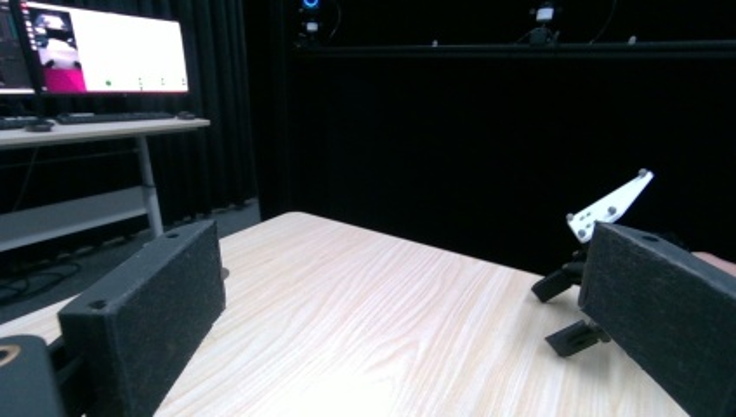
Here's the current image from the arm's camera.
Question: Can you measure pixel (269, 259) to the lit monitor at (106, 59)? Report lengths in m.
Answer: around 1.717 meters

Question: Which is closer to where the photo was taken from, pixel (460, 294) or the lit monitor at (106, 59)?
Answer: pixel (460, 294)

Question: Estimate depth: pixel (155, 139). Report lengths in m.
Answer: around 2.192 meters

Question: How much farther from the camera is pixel (492, 56) than pixel (443, 310)? Report lengths in m.
Answer: around 0.718 meters

Question: Along the viewing direction, how far away is pixel (365, 167)? Report lengths in m.
Answer: around 1.626 meters

Question: Which of these is closer to the viewer: pixel (412, 292) or pixel (269, 259)?
Answer: pixel (412, 292)

